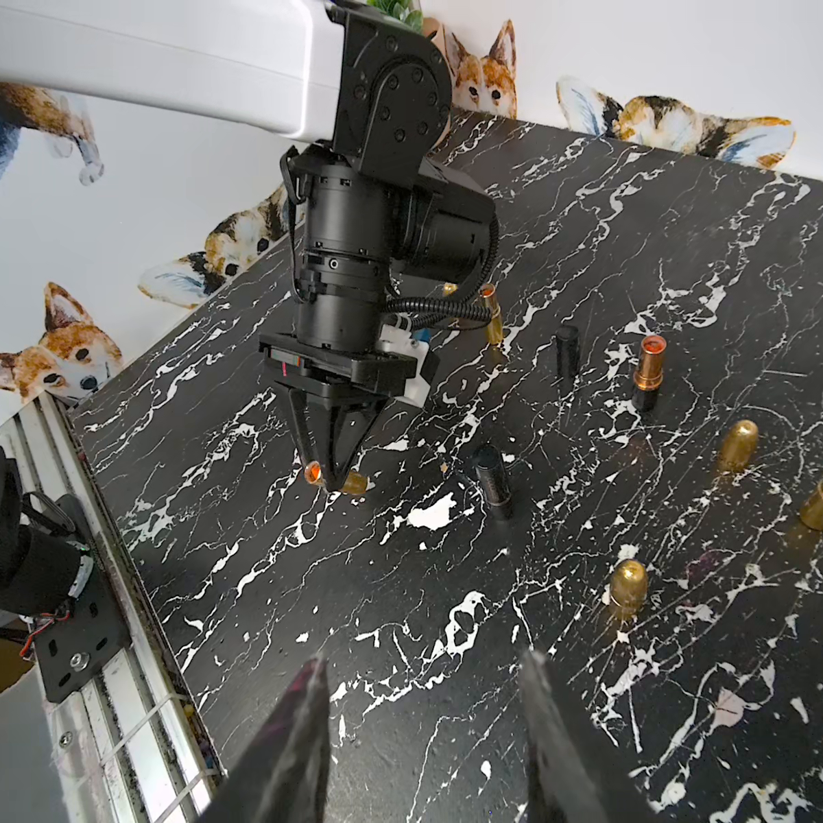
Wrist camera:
forward gap from fingertips along the approach axis to the lipstick at (356, 483): 23.0 centimeters
the lipstick at (356, 483) sideways distance from gripper: left: 5.7 centimeters
